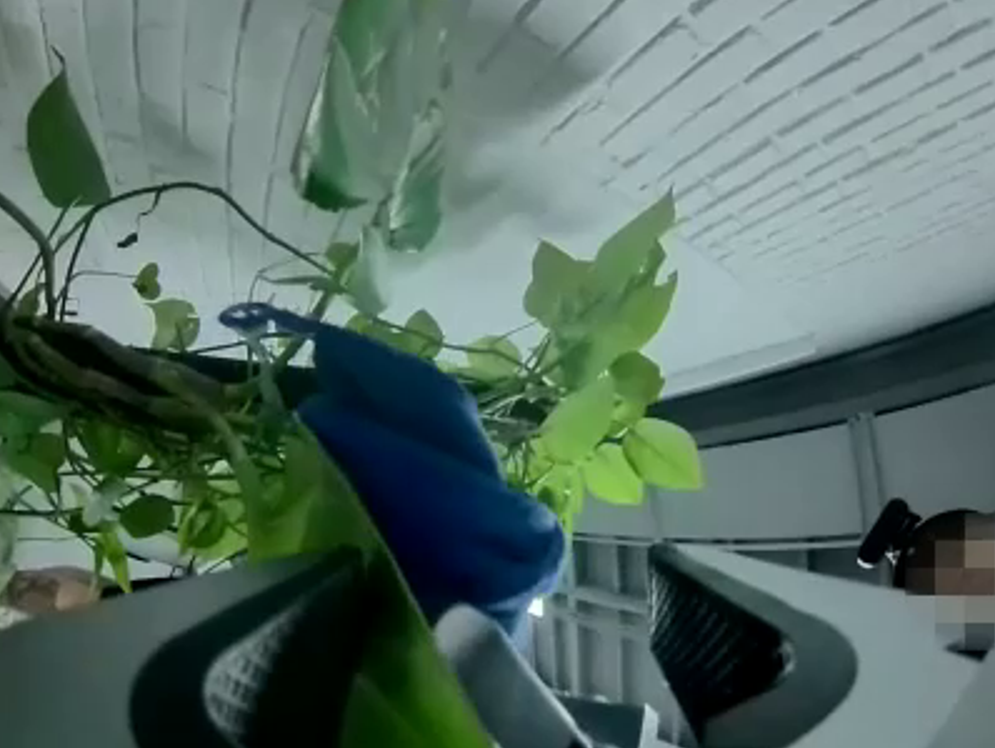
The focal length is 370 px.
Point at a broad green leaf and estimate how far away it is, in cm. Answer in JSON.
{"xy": [663, 454], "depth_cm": 65.3}
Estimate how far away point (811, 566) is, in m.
1.77
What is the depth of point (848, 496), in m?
1.48
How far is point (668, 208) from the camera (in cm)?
44.4
